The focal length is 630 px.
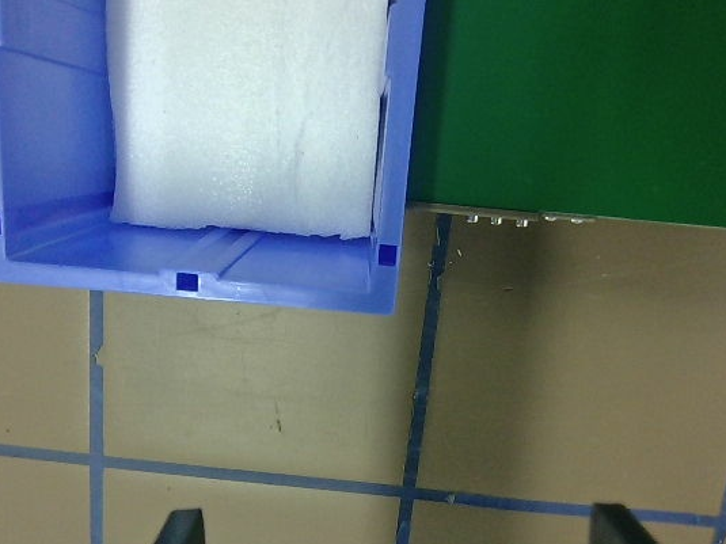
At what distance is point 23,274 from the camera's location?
0.301m

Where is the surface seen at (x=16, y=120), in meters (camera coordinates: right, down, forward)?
(-0.167, -0.073, 0.301)

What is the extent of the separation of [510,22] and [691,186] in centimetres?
13.4

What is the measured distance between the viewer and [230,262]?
1.078 feet

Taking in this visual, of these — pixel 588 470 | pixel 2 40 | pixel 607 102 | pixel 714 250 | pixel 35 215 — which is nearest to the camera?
pixel 2 40

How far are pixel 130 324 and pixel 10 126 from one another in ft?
0.615

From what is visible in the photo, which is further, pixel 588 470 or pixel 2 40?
pixel 588 470

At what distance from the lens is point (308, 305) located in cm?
30.2

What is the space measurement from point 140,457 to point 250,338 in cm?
13.1

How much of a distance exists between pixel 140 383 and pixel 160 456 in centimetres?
6.1

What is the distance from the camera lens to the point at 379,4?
1.231ft

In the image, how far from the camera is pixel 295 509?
1.573 feet

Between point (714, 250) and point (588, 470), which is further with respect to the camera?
point (588, 470)

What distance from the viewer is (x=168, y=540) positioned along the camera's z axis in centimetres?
12.5

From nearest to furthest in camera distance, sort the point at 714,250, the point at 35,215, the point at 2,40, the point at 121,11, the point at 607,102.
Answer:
1. the point at 2,40
2. the point at 35,215
3. the point at 607,102
4. the point at 121,11
5. the point at 714,250

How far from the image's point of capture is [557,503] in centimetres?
47.6

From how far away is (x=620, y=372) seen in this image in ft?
1.493

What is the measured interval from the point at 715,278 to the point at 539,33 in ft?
0.728

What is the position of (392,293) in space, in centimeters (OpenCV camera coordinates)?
(1.4, 1.1, 30.3)

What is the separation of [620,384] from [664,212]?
0.500 feet

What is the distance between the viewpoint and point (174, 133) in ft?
1.279

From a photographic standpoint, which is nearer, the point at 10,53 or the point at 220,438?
the point at 10,53

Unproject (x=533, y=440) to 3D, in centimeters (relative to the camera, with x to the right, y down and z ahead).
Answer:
(12.6, 12.5, 46.6)
